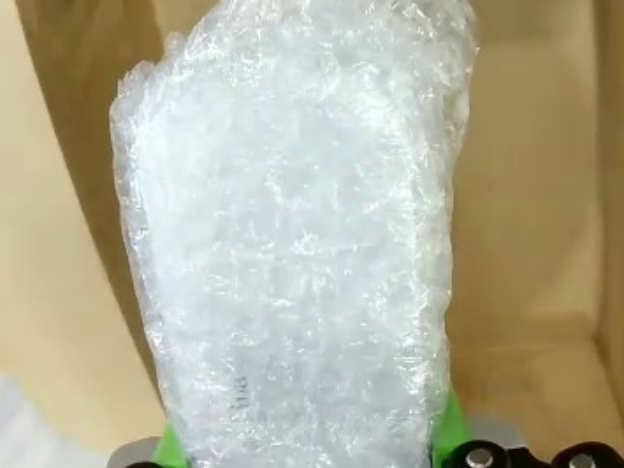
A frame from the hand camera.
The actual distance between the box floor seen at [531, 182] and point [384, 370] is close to 0.177 metres.
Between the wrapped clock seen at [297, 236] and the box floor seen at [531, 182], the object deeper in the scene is the box floor.
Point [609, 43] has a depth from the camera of 0.210 metres.
